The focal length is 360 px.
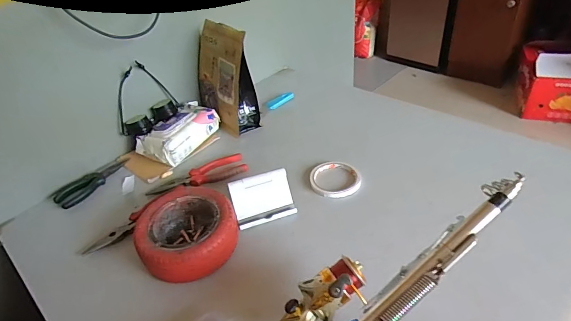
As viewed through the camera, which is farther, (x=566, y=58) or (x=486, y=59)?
(x=486, y=59)

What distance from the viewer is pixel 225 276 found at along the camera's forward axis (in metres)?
0.538

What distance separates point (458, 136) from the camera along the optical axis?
69.1 centimetres

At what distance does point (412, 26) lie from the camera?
175.8 cm

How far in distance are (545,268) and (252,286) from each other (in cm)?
42.2

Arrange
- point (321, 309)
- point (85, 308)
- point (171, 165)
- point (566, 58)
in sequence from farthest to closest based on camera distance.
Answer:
point (566, 58)
point (171, 165)
point (85, 308)
point (321, 309)

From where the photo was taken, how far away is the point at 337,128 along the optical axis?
0.808 meters

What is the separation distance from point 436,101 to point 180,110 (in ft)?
4.189

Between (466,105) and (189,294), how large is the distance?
149.0 centimetres

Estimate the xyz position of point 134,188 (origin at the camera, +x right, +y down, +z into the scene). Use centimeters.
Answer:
(-27.6, 5.1, 66.9)

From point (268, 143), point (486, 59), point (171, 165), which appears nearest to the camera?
point (171, 165)

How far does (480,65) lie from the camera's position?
1.647 meters

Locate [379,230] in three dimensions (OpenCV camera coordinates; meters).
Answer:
(0.151, 0.113, 0.589)

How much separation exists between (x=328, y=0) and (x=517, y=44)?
3.097ft

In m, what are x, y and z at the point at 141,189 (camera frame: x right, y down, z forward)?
(-0.264, 0.053, 0.668)

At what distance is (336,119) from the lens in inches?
32.69

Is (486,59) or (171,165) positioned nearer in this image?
(171,165)

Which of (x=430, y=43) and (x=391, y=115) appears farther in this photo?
(x=430, y=43)

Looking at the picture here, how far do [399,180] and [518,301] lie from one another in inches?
9.81

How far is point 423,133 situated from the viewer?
0.728 meters

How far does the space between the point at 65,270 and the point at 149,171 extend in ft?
0.748

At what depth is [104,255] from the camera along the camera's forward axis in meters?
0.562

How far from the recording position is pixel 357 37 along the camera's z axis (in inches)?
75.30
